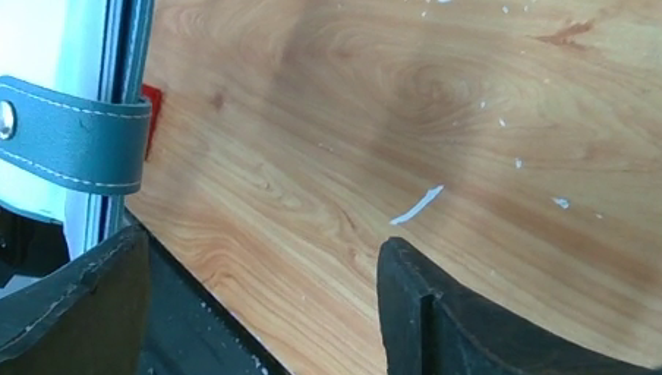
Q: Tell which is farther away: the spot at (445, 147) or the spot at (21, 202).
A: The spot at (445, 147)
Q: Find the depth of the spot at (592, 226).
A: Roughly 243 millimetres
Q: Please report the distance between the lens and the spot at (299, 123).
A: Roughly 382 millimetres
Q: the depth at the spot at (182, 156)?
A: Roughly 478 millimetres
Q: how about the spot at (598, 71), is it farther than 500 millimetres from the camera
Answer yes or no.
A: No
